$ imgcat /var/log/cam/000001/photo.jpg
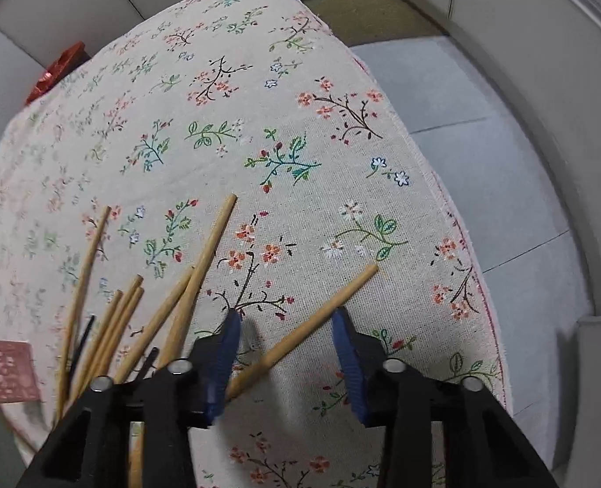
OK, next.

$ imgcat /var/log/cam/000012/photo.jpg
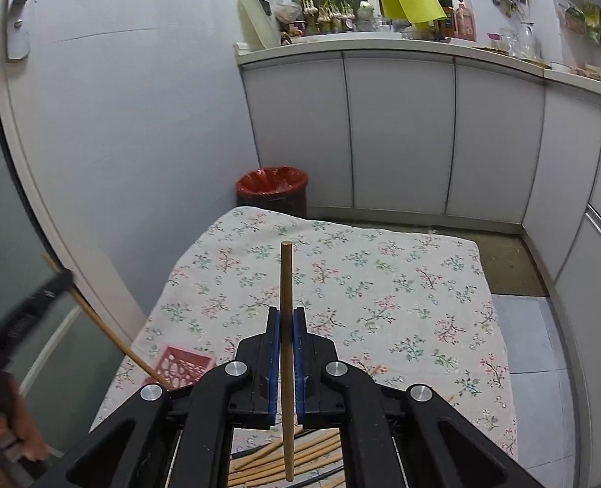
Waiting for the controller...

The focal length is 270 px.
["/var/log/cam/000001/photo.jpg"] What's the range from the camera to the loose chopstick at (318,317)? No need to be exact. about 12 centimeters
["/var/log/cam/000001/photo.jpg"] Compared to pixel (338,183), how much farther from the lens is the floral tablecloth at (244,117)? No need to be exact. about 2 centimeters
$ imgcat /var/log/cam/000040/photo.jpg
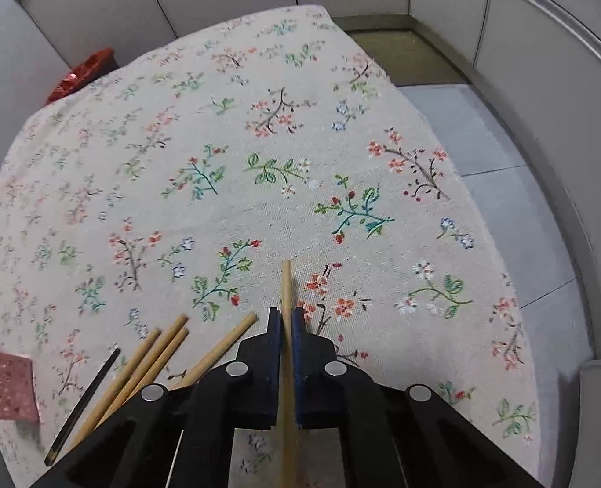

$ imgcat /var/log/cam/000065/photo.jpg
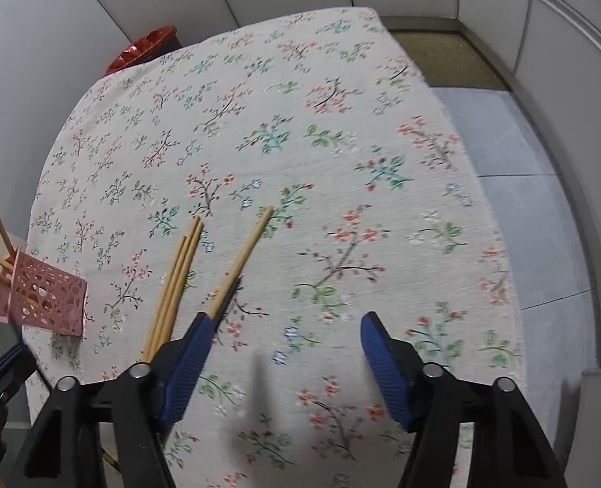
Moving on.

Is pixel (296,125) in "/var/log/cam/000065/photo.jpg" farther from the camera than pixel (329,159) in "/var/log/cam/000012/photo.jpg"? nope
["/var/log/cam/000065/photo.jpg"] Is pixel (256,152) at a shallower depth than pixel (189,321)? nope
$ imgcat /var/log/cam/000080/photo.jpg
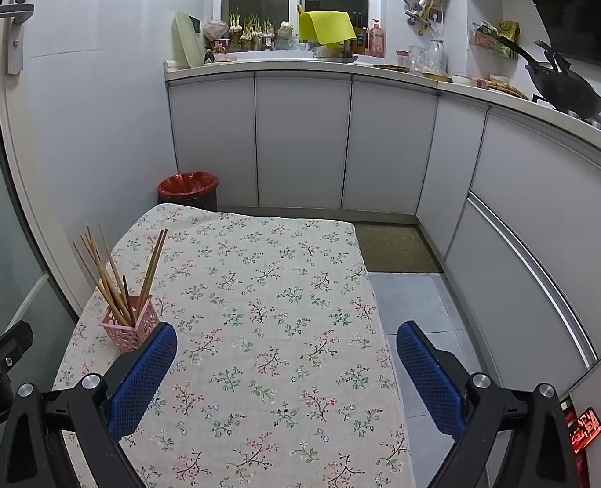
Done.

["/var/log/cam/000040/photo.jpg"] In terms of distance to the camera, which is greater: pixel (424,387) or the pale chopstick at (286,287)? the pale chopstick at (286,287)
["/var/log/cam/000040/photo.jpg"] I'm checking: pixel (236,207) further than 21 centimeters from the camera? nope
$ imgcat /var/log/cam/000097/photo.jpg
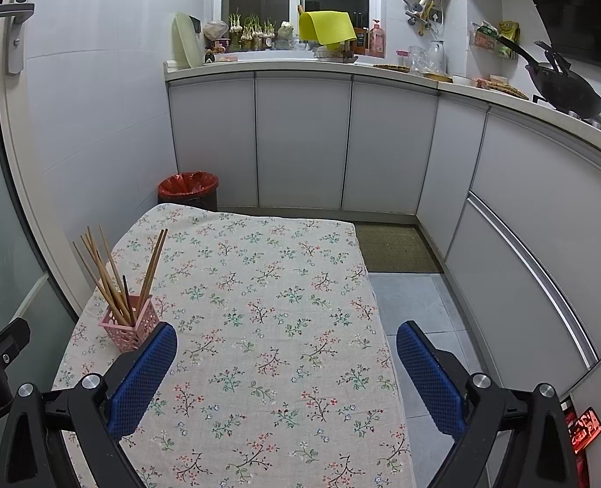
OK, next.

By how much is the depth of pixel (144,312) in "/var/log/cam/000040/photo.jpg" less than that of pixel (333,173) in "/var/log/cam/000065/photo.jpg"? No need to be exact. 6 centimeters
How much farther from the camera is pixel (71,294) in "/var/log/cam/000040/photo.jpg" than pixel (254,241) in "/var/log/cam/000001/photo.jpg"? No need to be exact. 2 centimeters
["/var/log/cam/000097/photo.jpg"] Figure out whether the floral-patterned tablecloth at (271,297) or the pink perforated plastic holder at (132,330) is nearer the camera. the pink perforated plastic holder
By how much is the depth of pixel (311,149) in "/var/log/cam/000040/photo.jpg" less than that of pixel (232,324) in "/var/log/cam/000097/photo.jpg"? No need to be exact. 30 centimeters
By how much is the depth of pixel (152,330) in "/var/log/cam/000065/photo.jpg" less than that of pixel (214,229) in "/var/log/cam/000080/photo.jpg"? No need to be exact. 51 centimeters
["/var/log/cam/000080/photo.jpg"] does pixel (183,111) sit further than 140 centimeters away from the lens nope
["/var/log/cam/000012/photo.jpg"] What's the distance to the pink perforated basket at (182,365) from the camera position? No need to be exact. about 30 centimeters
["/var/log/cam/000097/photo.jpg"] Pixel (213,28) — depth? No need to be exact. about 116 centimeters
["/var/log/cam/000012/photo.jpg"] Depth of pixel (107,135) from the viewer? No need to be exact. about 43 centimeters
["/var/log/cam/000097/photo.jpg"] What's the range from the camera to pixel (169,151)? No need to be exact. about 108 centimeters
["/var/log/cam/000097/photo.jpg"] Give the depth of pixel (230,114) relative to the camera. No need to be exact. about 104 centimeters
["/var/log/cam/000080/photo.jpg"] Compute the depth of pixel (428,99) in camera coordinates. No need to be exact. about 97 centimeters
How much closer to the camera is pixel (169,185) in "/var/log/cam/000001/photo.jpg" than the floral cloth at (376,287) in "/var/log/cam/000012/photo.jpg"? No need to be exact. 30 centimeters
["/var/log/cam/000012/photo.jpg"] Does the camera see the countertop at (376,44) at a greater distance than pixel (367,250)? yep
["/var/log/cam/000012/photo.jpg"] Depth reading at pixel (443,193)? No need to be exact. about 97 centimeters
